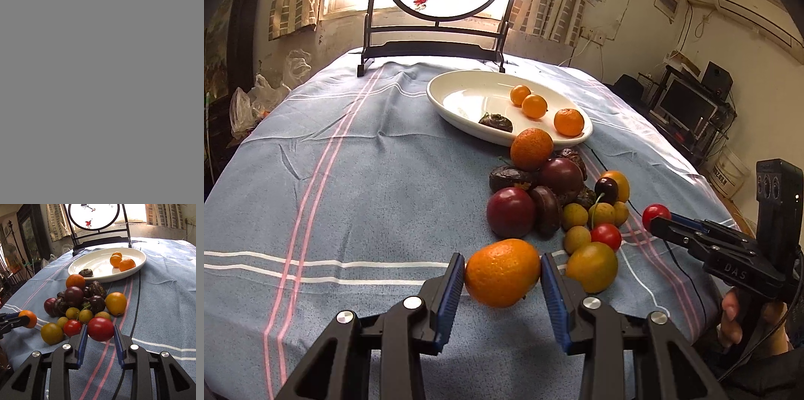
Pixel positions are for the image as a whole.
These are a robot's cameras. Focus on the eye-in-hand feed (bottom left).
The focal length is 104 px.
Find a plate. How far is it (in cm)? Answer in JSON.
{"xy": [100, 262], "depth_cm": 37.6}
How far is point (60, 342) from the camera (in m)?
0.149
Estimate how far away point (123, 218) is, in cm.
91.5
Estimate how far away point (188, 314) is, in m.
0.133
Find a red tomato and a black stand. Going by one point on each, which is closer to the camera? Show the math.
Red tomato: pixel (100, 329), depth ≈ 11.4 cm
Black stand: pixel (98, 220), depth ≈ 46.5 cm
Depths: 11.4 < 46.5
Closer to the camera: red tomato
